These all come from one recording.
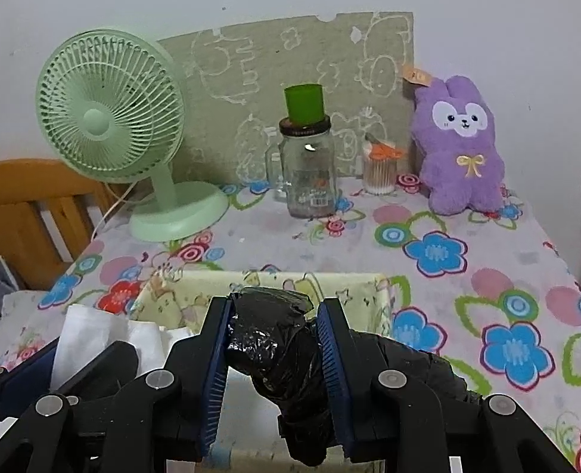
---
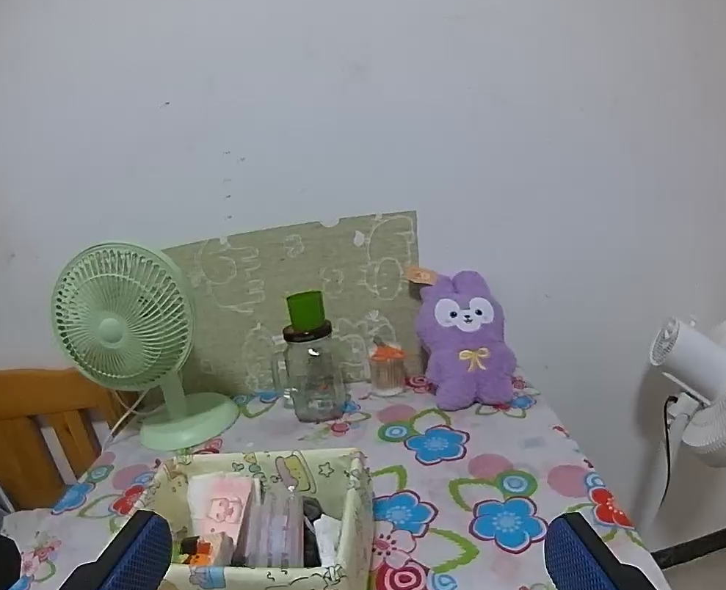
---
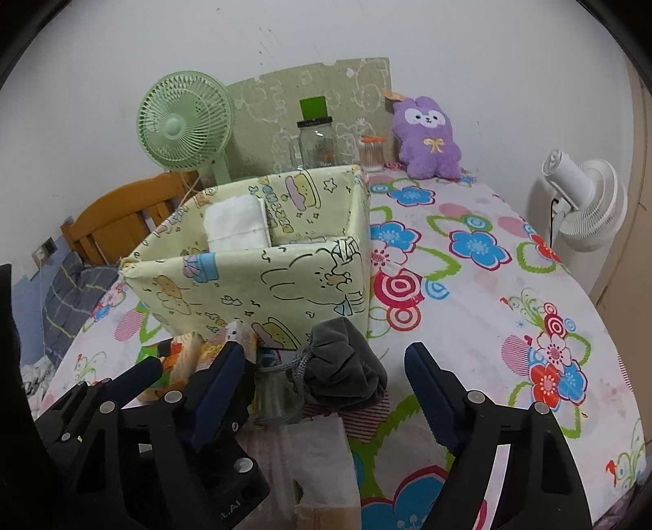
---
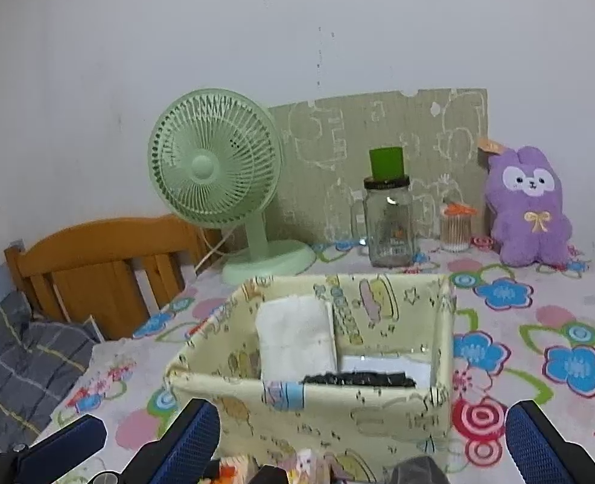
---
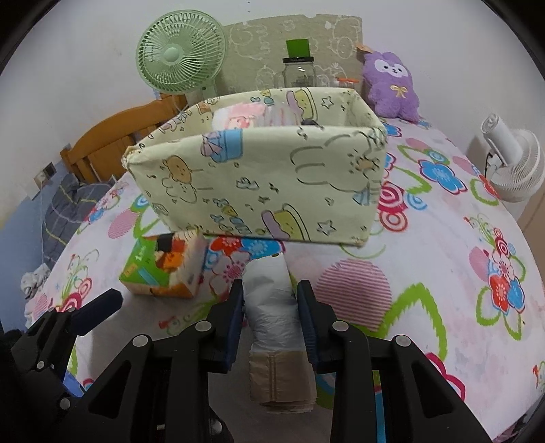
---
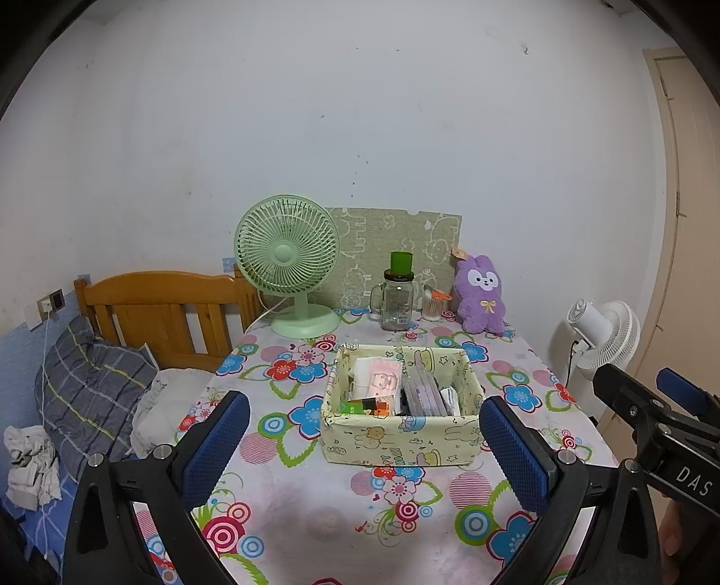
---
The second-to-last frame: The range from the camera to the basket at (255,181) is 13.2 cm.
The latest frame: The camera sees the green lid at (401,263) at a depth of 62.2 cm.
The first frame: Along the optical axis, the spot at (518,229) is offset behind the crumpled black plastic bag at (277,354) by 34.1 cm.
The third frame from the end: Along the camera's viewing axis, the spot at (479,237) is 63.7 cm out.
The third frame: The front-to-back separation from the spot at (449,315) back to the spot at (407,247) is 8.5 cm.
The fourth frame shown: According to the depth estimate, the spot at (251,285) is 36.6 cm from the camera.
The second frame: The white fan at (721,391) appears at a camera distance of 57.9 cm.
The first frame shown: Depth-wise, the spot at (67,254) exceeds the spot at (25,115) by 19.9 cm.
